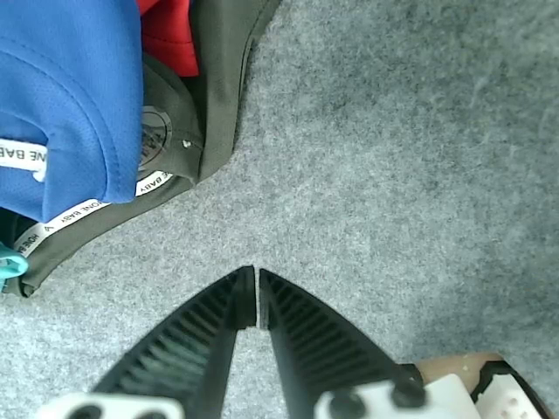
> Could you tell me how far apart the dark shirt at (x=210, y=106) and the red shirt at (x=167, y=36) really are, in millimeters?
The distance is about 36 mm.
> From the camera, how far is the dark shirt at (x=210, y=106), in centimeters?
I'd estimate 19.6 cm.
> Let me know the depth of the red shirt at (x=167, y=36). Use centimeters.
I'd estimate 17.9 cm.
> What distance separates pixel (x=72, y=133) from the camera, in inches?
It's roughly 5.6 in from the lens.
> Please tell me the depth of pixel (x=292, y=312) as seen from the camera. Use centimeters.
10.7 cm.
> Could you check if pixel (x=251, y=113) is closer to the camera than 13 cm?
nope
